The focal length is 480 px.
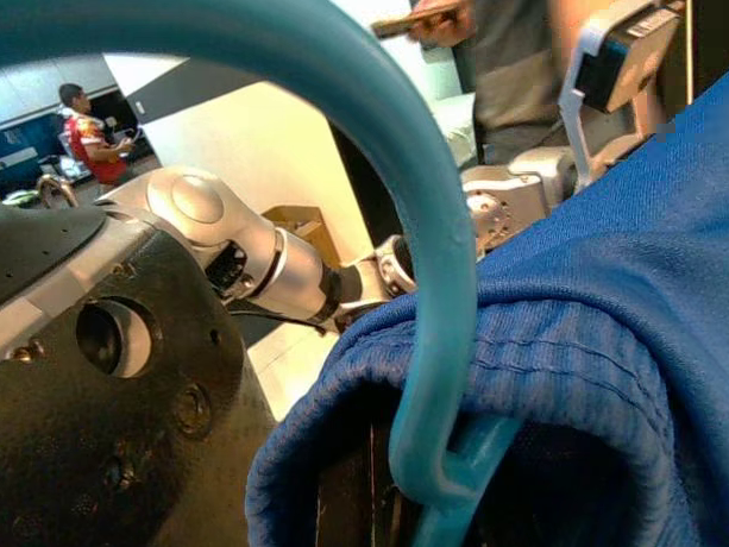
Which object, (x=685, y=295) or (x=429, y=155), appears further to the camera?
(x=685, y=295)

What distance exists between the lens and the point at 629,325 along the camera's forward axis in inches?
2.82

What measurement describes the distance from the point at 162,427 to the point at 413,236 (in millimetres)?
200

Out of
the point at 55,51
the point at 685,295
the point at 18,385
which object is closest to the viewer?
the point at 55,51

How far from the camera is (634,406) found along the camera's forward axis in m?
0.062

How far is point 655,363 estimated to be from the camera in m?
0.070

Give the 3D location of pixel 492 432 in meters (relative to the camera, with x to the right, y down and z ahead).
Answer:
(0.017, 0.021, 0.064)

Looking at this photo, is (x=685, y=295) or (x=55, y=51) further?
(x=685, y=295)

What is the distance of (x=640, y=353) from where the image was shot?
6.8cm

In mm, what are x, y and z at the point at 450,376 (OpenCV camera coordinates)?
(11, 13, 62)

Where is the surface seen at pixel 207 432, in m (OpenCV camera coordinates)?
(-0.079, 0.080, 0.241)

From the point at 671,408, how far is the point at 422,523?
0.132 feet

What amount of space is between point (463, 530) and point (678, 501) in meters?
0.033

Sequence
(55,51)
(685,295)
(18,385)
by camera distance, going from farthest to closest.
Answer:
(18,385), (685,295), (55,51)

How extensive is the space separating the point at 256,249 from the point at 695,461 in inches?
12.83

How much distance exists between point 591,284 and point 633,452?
0.025 m

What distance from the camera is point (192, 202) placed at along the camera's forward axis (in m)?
0.326

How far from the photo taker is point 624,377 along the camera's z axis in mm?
63

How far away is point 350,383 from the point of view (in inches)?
2.69

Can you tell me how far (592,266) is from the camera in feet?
0.271

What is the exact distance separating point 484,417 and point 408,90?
44 millimetres

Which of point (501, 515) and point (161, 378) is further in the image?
point (161, 378)

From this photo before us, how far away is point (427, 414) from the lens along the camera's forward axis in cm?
6.0
